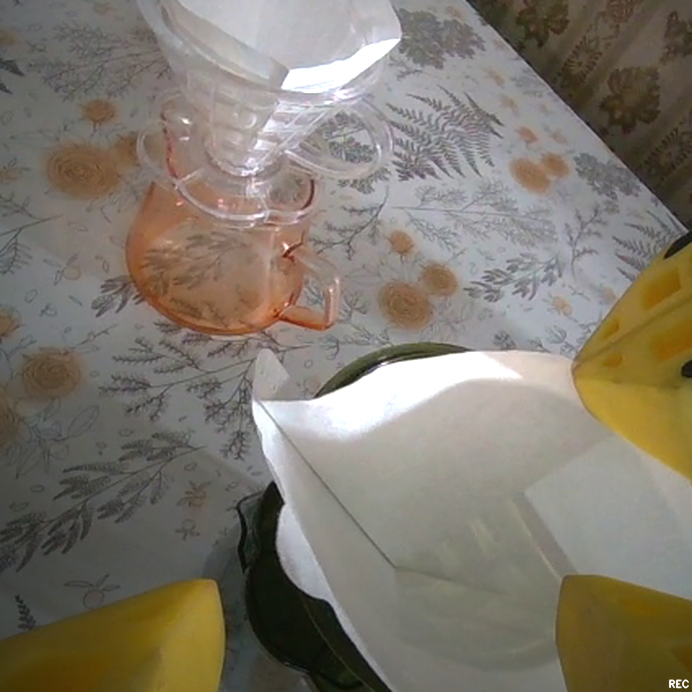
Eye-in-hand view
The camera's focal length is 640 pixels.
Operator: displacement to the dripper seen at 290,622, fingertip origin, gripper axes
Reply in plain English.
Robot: Travel 32 millimetres left, 94 millimetres down and 83 millimetres forward.
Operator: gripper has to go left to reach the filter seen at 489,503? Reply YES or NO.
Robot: NO
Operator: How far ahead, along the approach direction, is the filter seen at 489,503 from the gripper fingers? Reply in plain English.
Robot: 59 millimetres along the approach axis.
